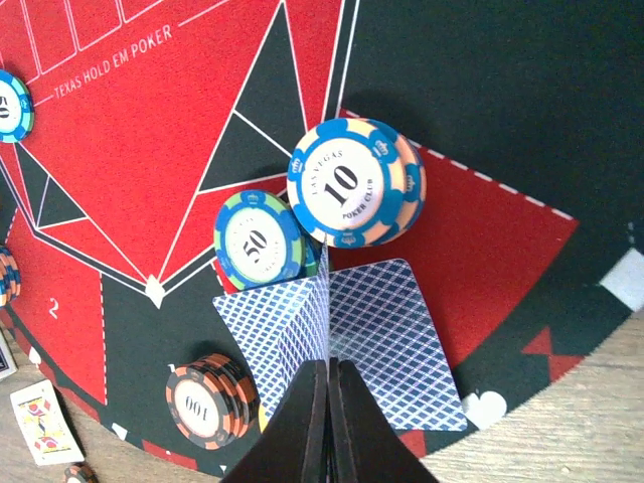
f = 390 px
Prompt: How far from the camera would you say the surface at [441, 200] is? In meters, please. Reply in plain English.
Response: The surface at [441, 200] lies at roughly 0.120 m from the camera.

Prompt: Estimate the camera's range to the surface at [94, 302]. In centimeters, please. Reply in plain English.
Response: Looking through the camera, the surface at [94, 302] is about 22.6 cm away.

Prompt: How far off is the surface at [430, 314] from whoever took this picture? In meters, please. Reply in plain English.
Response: Measured from the camera, the surface at [430, 314] is 0.129 m away.

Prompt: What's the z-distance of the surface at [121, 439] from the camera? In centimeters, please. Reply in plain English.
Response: In camera coordinates, the surface at [121, 439] has a depth of 24.4 cm.

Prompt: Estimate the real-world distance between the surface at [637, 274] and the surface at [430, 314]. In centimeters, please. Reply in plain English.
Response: From the surface at [637, 274] to the surface at [430, 314] it is 5.6 cm.

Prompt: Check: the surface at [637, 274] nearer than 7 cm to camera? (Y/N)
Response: N.

